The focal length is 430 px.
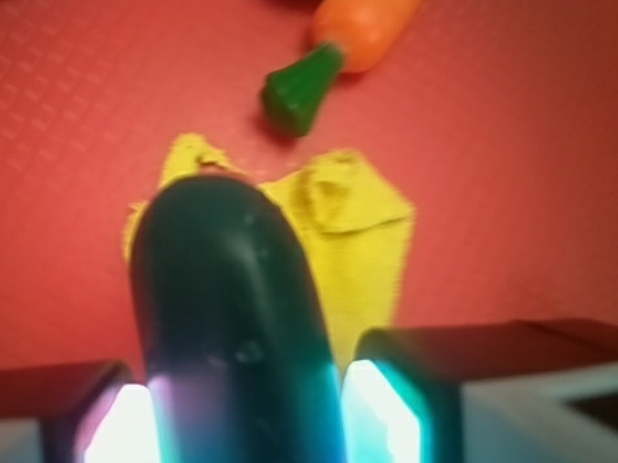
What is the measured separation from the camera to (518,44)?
187 mm

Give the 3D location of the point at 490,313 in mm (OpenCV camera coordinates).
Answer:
(71, 32, 175)

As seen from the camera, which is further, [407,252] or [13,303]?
[407,252]

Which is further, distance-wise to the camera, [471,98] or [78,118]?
[471,98]

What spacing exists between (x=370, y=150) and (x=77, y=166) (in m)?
0.107

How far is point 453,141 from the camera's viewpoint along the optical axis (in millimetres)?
176

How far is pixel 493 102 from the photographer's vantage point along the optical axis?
181 millimetres

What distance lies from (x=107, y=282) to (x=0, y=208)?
0.045 m

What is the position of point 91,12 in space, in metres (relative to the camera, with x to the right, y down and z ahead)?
(-0.078, -0.080, 0.145)

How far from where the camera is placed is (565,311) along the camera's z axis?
0.184 meters

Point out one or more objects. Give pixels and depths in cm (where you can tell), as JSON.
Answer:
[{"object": "yellow cloth", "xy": [356, 234], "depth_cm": 14.9}, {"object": "plastic pickle", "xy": [232, 352]}]

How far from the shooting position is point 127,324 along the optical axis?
0.464 feet

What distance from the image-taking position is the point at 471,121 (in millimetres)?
178

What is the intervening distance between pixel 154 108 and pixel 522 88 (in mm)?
149

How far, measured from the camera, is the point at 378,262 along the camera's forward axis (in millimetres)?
151

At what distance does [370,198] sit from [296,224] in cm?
2.6

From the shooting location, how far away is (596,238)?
190 mm
